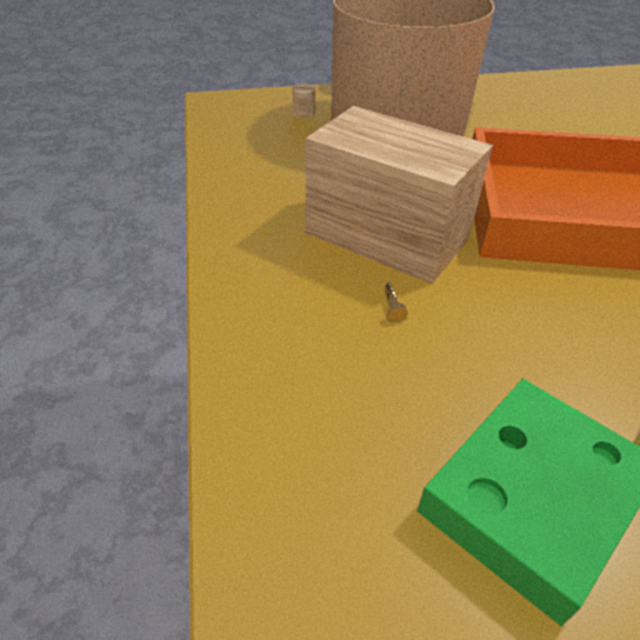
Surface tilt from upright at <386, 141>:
90 degrees
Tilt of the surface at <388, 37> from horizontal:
90 degrees
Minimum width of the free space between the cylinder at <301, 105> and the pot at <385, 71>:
2.4 cm
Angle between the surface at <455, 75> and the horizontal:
89 degrees
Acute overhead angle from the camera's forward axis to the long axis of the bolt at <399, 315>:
9 degrees
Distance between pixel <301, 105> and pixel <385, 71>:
12.7 cm
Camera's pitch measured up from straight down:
46 degrees
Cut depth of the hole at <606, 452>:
0.6 cm
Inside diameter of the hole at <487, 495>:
1.7 cm
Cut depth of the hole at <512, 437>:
1.3 cm
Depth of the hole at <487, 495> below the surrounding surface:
0.4 cm
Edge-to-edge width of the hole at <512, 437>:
1.3 cm
